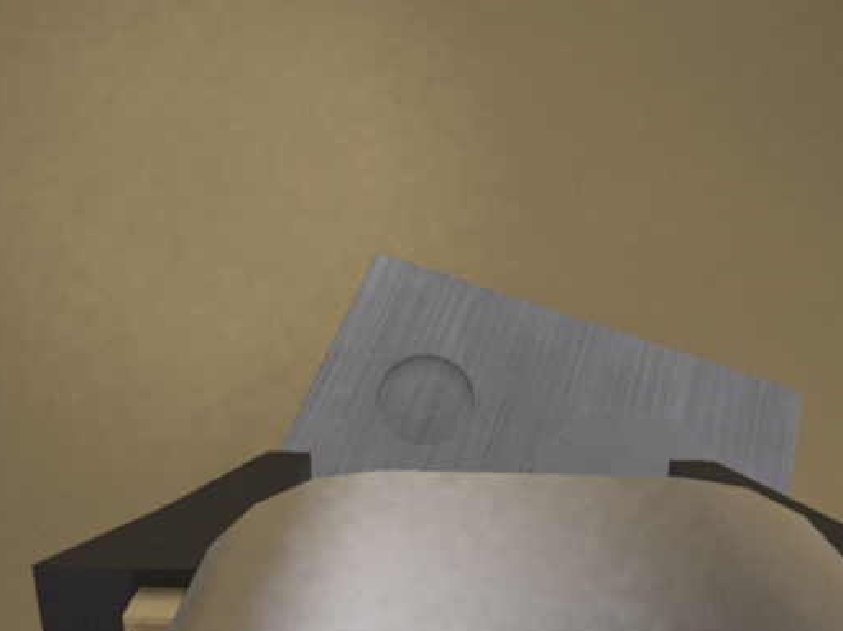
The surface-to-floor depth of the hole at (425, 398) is 5 millimeters.
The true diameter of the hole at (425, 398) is 31 millimeters.
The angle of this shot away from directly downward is 27 degrees.
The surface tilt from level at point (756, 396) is 0 degrees.
